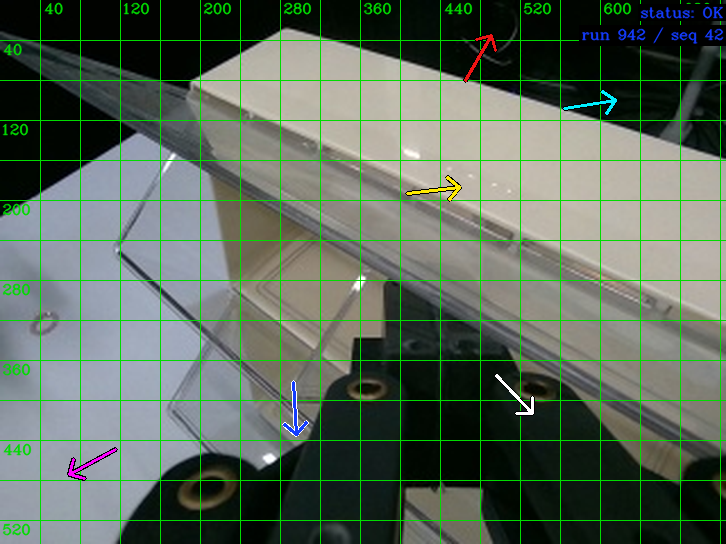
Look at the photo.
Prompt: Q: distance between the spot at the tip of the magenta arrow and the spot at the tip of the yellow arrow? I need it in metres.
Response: 0.399

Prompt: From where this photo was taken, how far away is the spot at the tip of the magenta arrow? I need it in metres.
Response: 0.394

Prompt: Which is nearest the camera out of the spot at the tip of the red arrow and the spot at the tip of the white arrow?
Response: spot at the tip of the white arrow

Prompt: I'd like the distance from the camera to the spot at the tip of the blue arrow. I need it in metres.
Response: 0.378

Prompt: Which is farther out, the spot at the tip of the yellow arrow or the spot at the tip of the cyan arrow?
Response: spot at the tip of the cyan arrow

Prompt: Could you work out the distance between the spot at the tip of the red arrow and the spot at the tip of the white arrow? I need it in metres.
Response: 1.876

